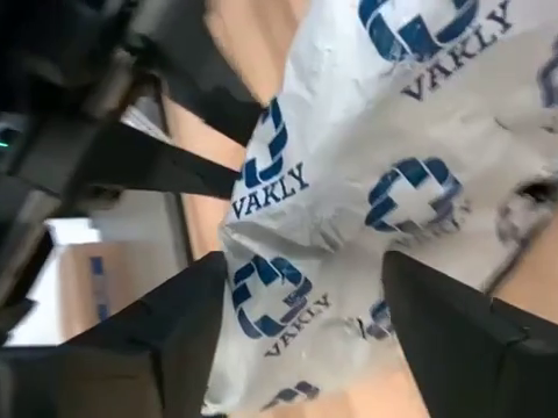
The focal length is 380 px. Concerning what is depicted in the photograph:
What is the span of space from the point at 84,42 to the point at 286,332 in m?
0.097

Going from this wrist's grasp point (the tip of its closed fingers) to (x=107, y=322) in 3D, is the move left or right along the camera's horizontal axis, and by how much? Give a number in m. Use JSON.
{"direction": "left", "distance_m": 0.040}

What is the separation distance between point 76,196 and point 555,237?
165 mm

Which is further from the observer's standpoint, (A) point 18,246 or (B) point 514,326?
(A) point 18,246

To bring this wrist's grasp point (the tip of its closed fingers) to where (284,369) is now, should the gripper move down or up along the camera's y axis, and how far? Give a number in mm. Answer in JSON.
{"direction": "down", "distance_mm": 26}

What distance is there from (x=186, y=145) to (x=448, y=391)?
0.320 metres

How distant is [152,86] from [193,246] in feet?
0.766

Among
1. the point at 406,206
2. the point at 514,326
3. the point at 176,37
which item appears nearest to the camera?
the point at 514,326

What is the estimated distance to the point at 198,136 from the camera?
1.112 feet

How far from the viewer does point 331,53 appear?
76 millimetres

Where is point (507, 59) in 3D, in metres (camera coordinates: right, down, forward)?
(0.047, -0.030, 0.076)

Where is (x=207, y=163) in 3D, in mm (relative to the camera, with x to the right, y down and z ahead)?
(-24, -16, 128)

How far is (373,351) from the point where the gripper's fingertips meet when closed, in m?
0.029

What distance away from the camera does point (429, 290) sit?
0.264ft

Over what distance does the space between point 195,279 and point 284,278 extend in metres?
0.021

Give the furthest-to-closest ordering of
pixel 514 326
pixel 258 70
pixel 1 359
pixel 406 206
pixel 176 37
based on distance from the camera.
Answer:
pixel 258 70
pixel 176 37
pixel 406 206
pixel 514 326
pixel 1 359

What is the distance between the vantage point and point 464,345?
0.069 m

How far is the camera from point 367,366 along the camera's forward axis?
0.113m

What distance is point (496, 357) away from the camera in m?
0.060

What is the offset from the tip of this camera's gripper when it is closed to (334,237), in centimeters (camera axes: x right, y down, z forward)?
(0.3, -1.2, -1.9)

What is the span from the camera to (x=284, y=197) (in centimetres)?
8.6

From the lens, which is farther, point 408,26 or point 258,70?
point 258,70

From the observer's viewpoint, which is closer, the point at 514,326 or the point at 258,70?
the point at 514,326

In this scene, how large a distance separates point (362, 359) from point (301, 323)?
27mm

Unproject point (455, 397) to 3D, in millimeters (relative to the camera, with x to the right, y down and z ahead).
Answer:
(34, 37, 72)

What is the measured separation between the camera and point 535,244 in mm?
139

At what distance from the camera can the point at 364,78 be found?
0.073 meters
